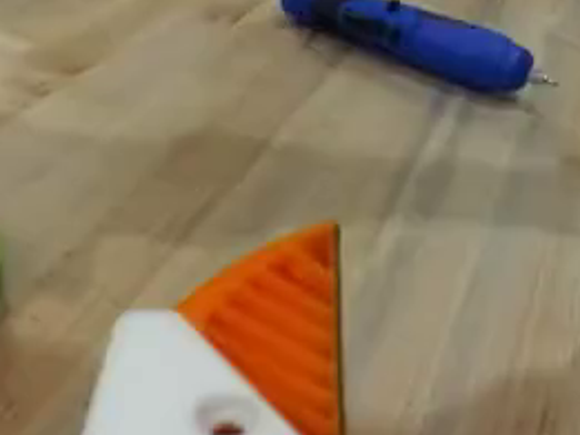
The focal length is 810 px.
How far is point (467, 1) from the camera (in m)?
0.791
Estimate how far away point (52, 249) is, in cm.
39.8
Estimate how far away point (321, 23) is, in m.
0.647
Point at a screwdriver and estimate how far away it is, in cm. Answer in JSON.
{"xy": [403, 34], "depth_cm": 62.3}
